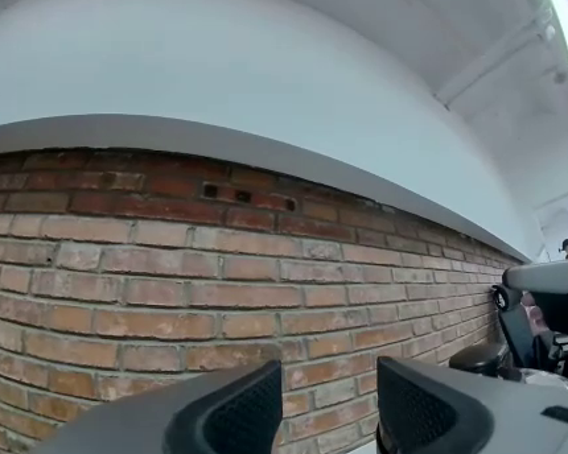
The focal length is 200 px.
pixel (414, 89) depth estimate = 105 cm
farther from camera (pixel (325, 192) vs pixel (189, 306)) = pixel (325, 192)
range to pixel (484, 236) = 74 cm
pixel (354, 358) or pixel (429, 132) in front = pixel (354, 358)
depth at pixel (361, 395) = 34 cm
